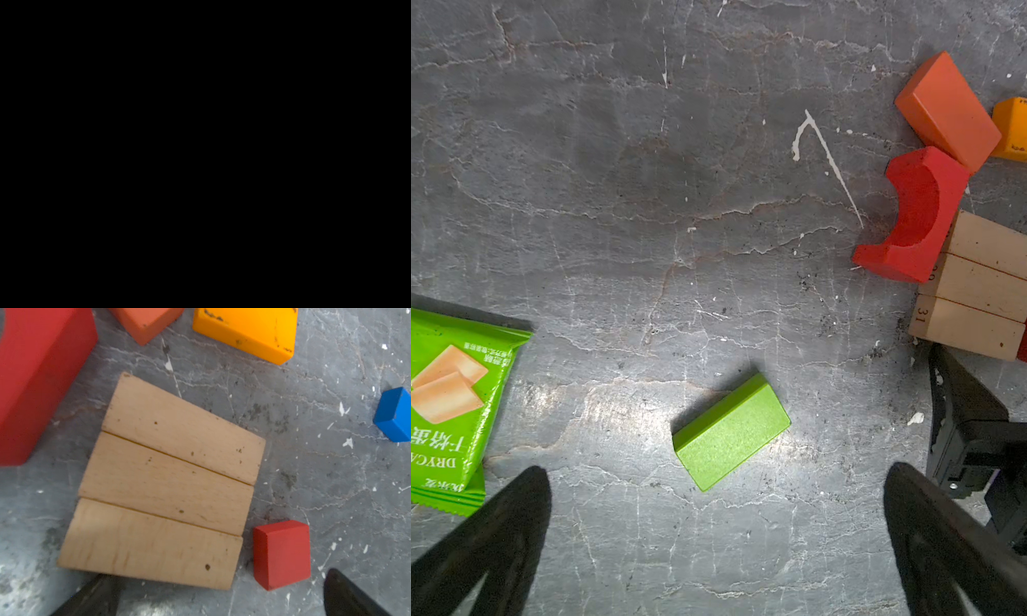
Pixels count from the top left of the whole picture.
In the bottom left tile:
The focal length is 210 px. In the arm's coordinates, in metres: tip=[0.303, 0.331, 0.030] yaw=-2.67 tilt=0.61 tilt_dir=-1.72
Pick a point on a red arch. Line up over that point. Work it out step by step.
Red arch: pixel (16, 367)
Spot straight below the gripper: (213, 569)
Gap right in the picture ≈ -0.067 m
Gap up in the picture ≈ 0.075 m
Picture right, in the arm's axes = (cos(yaw), sin(yaw)) = (cos(-2.67), sin(-2.67)) = (-0.891, -0.454)
Picture up, in the arm's axes = (-sin(yaw), cos(yaw)) = (0.454, -0.891)
Move = gap right × picture right + gap up × picture up = -0.067 × (-0.891, -0.454) + 0.075 × (0.454, -0.891) = (0.094, -0.036) m
Target = tip + move = (0.303, 0.331) + (0.094, -0.036) = (0.397, 0.295) m
Distance to move = √(0.094² + (-0.036)²) = 0.101 m
Lined up to begin with (within 0.02 m)? 0.101 ≥ 0.02, so no
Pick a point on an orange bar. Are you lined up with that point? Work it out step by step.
Orange bar: pixel (244, 318)
Spot straight below the gripper: (213, 569)
Gap right in the picture ≈ 0.016 m
Gap up in the picture ≈ 0.119 m
Picture right, in the arm's axes = (cos(yaw), sin(yaw)) = (cos(-2.67), sin(-2.67)) = (-0.891, -0.454)
Picture up, in the arm's axes = (-sin(yaw), cos(yaw)) = (0.454, -0.891)
Move = gap right × picture right + gap up × picture up = 0.016 × (-0.891, -0.454) + 0.119 × (0.454, -0.891) = (0.040, -0.113) m
Target = tip + move = (0.303, 0.331) + (0.040, -0.113) = (0.343, 0.218) m
Distance to move = √(0.040² + (-0.113)²) = 0.120 m
Lined up (within 0.02 m)? 0.120 ≥ 0.02, so no
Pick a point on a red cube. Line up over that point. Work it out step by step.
Red cube: pixel (281, 552)
Spot straight below the gripper: (213, 569)
Gap right in the picture ≈ 0.039 m
Gap up in the picture ≈ 0.002 m
Picture right, in the arm's axes = (cos(yaw), sin(yaw)) = (cos(-2.67), sin(-2.67)) = (-0.891, -0.454)
Picture up, in the arm's axes = (-sin(yaw), cos(yaw)) = (0.454, -0.891)
Move = gap right × picture right + gap up × picture up = 0.039 × (-0.891, -0.454) + 0.002 × (0.454, -0.891) = (-0.034, -0.019) m
Target = tip + move = (0.303, 0.331) + (-0.034, -0.019) = (0.269, 0.312) m
Distance to move = √((-0.034)² + (-0.019)²) = 0.039 m
Lined up to begin with (within 0.02 m)? 0.039 ≥ 0.02, so no
